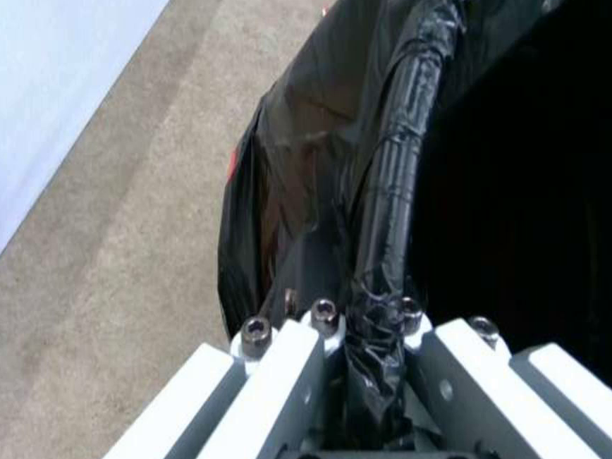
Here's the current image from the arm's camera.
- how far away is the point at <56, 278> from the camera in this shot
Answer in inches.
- about 20.1 inches
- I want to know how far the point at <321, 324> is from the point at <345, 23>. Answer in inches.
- about 3.3 inches
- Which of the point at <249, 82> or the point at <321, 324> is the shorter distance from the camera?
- the point at <321, 324>
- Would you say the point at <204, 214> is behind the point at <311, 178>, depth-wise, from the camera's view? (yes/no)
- yes
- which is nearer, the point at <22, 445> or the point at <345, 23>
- the point at <345, 23>
